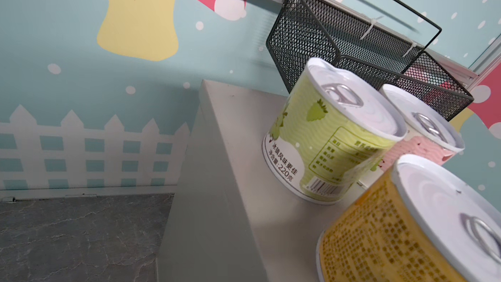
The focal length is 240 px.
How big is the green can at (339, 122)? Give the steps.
True size: about 9.4 cm
Edge pixels: (292, 192), (367, 82)
Size in pixels = sqrt((367 - 292)^2 + (192 - 82)^2) = 133 px
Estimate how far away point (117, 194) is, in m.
0.500
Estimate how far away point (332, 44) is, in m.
0.270
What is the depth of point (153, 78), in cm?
39.6
